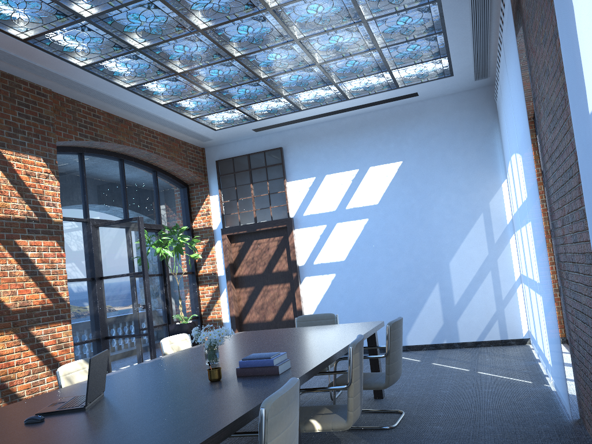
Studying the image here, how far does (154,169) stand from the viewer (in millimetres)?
8720

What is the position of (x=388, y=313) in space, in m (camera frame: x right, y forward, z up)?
(1.52, 8.40, -1.17)

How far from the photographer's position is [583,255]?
10.1 ft

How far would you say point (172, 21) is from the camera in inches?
197

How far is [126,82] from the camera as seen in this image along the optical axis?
6311mm

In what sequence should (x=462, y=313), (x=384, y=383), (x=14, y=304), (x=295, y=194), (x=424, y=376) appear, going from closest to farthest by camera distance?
(x=384, y=383) < (x=14, y=304) < (x=424, y=376) < (x=462, y=313) < (x=295, y=194)

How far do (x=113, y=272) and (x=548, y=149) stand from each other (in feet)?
18.5

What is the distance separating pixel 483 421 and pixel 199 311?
6142mm

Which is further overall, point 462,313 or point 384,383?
point 462,313

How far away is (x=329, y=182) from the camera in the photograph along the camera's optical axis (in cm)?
880

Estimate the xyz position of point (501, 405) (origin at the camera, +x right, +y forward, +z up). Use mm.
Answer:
(1914, 4770, -1519)

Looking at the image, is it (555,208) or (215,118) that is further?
(215,118)

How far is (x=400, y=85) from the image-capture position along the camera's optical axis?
7.54 m

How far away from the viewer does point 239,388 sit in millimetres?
2927

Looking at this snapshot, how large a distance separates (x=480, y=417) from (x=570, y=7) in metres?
3.46

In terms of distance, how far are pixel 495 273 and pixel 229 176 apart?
486 centimetres

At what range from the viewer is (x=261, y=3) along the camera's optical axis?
487 centimetres

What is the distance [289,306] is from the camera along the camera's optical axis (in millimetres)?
9069

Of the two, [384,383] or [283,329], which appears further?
[283,329]

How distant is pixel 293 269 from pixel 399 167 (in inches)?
97.3

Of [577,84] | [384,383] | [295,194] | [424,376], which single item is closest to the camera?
[577,84]

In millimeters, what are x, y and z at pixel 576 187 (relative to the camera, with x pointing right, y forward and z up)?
(1639, 2991, 324)

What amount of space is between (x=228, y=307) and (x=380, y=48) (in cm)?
531
